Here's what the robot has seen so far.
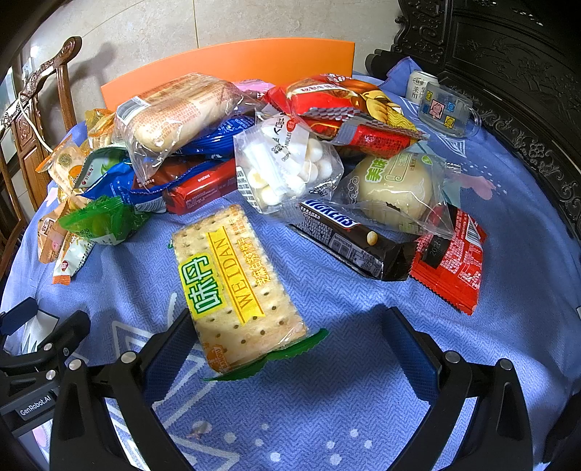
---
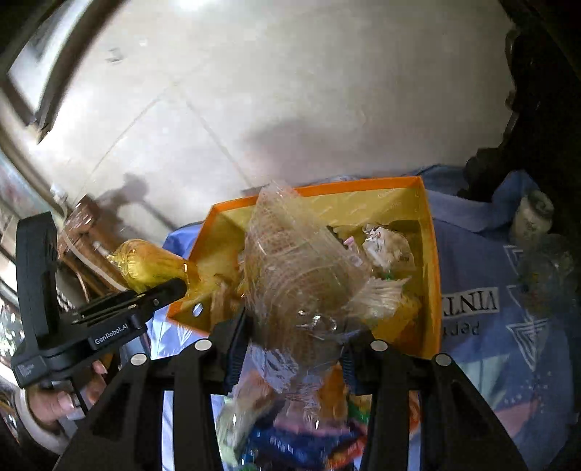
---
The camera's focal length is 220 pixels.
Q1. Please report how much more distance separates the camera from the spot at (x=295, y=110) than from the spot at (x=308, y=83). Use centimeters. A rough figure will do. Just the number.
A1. 4

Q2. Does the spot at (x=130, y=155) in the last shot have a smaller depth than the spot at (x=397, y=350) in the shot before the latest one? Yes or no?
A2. no

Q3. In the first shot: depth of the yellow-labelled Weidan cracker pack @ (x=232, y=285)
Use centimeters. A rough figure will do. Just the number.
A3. 10

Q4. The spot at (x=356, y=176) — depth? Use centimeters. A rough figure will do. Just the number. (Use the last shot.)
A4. 37

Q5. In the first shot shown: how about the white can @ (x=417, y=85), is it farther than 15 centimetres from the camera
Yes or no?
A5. yes

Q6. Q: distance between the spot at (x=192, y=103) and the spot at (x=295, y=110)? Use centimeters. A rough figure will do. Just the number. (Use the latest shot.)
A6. 16

